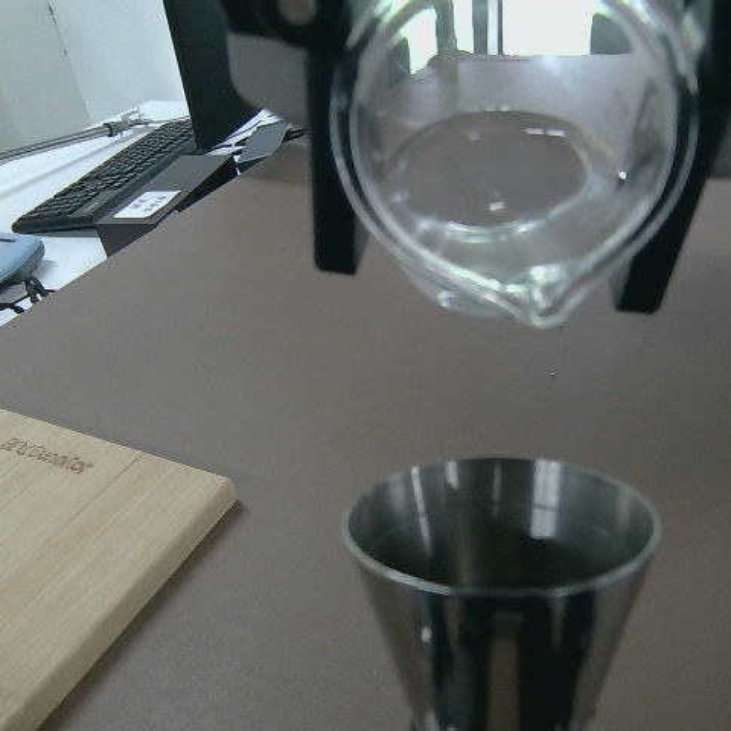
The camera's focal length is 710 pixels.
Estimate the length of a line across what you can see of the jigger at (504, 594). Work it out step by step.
Physical span ≈ 3.9 cm
Opposite edges: (369, 594), (635, 594)
Span in pixels = 635 - 369 = 266 px
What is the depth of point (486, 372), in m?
0.476
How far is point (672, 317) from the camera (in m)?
0.510
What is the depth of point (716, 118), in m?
0.127
